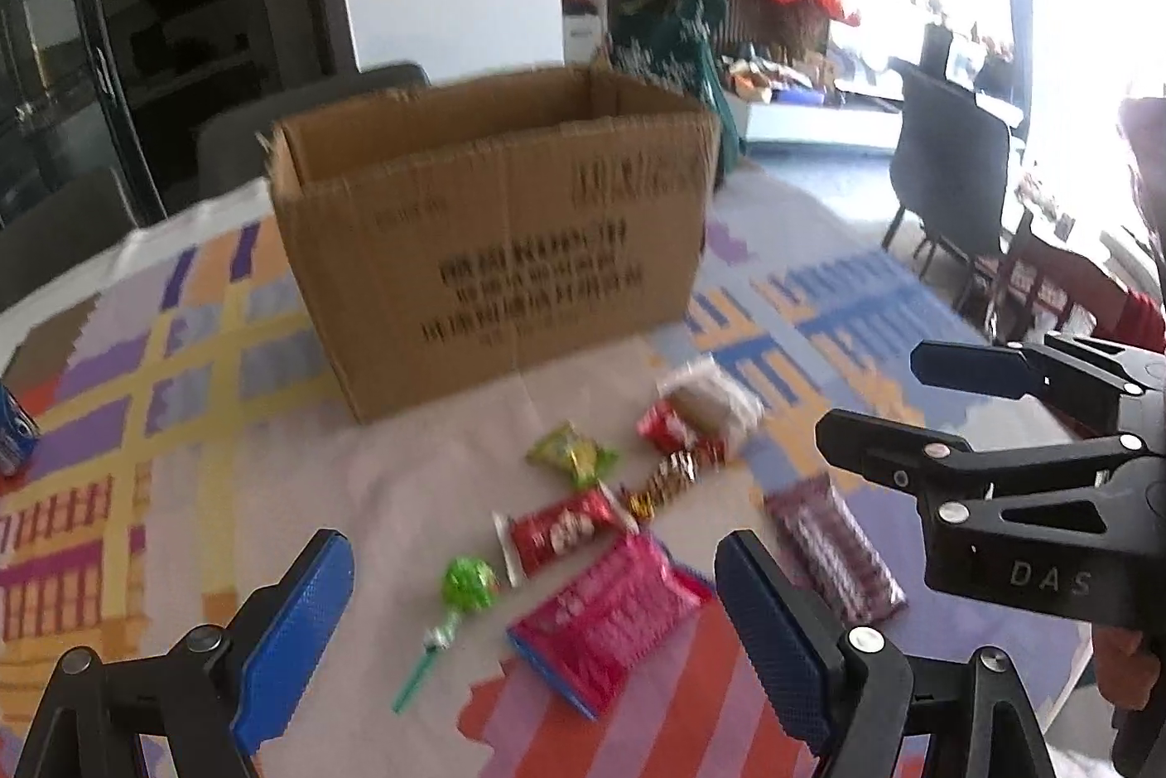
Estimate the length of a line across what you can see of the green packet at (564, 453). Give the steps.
Actual span ≈ 4.1 cm
Edges: (540, 439), (607, 477)
Span in the image = √((607 - 540)² + (477 - 439)²) = 77 px
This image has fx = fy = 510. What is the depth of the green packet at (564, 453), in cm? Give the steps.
Distance from the camera = focal length · actual span / span in the image = 510 · 4.1 / 77 = 27.2 cm
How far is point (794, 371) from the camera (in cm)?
30.8
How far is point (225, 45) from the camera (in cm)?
223.4
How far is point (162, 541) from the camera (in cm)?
23.9
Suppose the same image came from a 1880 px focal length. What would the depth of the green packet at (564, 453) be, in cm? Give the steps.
Distance from the camera = focal length · actual span / span in the image = 1880 · 4.1 / 77 = 100.1 cm
